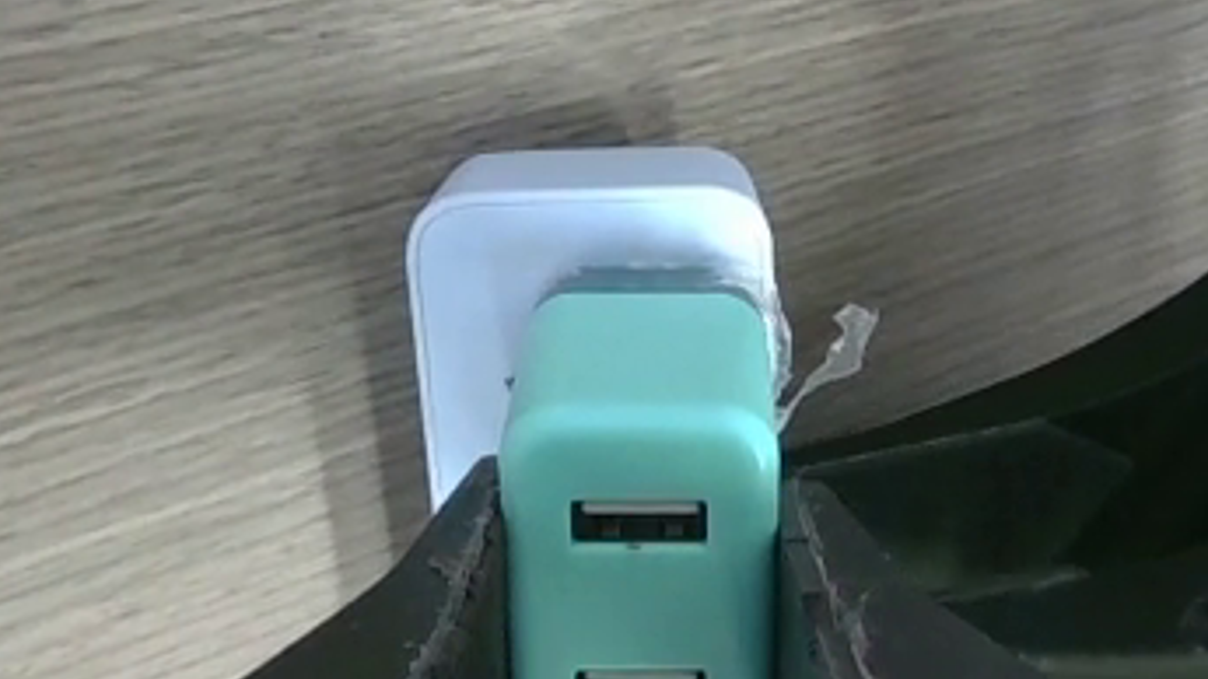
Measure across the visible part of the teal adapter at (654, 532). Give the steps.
Real span ≈ 2.5 cm
Edge pixels: (509, 532), (775, 532)
Apparent span = 775 - 509 = 266 px
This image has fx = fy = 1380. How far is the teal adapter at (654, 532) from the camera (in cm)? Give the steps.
Depth = focal length · real span / apparent span = 1380 · 2.5 / 266 = 13.0 cm
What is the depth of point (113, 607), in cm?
18.2
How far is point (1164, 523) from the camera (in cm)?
19.4
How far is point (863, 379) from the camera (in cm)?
23.6
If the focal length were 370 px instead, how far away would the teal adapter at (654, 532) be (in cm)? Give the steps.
Depth = focal length · real span / apparent span = 370 · 2.5 / 266 = 3.5 cm
